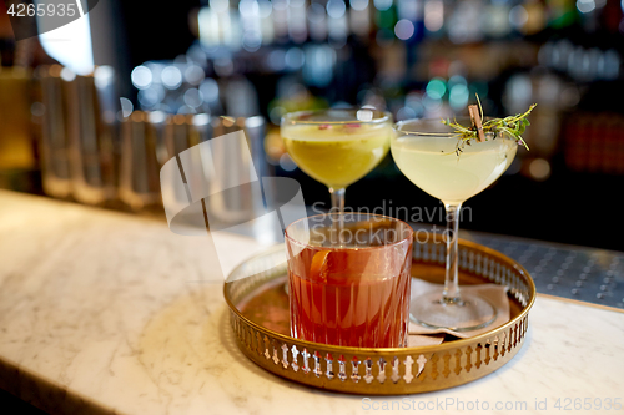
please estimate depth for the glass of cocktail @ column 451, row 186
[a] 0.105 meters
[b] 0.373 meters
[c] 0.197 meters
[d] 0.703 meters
d
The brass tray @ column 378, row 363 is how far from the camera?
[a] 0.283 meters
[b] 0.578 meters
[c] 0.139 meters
b
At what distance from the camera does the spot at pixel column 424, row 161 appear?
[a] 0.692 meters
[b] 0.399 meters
a
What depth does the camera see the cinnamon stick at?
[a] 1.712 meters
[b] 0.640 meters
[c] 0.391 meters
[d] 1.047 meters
b
